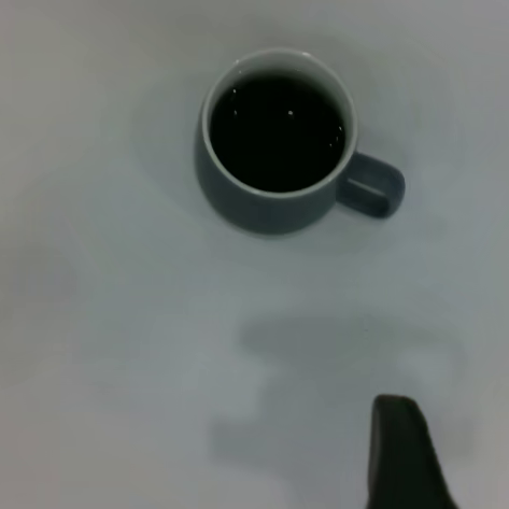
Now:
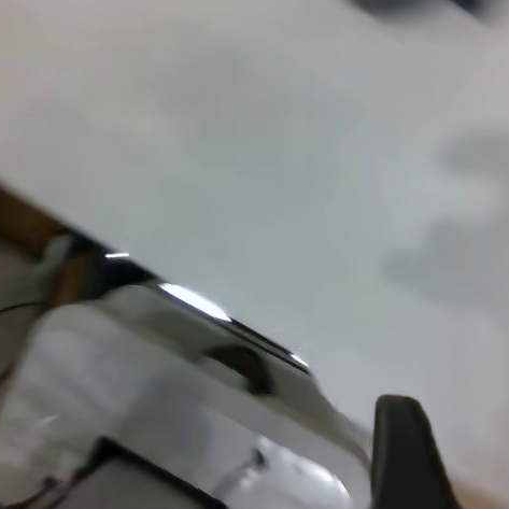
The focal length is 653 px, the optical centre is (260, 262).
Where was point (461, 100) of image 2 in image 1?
[113, 207]
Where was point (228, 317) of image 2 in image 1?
out of view
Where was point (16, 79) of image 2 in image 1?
out of view
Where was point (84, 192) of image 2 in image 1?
out of view
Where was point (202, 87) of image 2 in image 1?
out of view
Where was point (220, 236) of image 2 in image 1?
out of view
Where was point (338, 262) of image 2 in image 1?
out of view
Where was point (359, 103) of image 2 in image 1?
[0, 215]
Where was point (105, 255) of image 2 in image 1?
out of view
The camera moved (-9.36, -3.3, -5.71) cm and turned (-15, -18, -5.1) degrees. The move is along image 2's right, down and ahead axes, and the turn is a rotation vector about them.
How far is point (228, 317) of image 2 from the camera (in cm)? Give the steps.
Same point in image 1: out of view, so can't triangulate
Depth by eye: about 51.6 cm
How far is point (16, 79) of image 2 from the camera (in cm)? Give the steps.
Same point in image 1: out of view, so can't triangulate
Depth by eye: about 53.5 cm
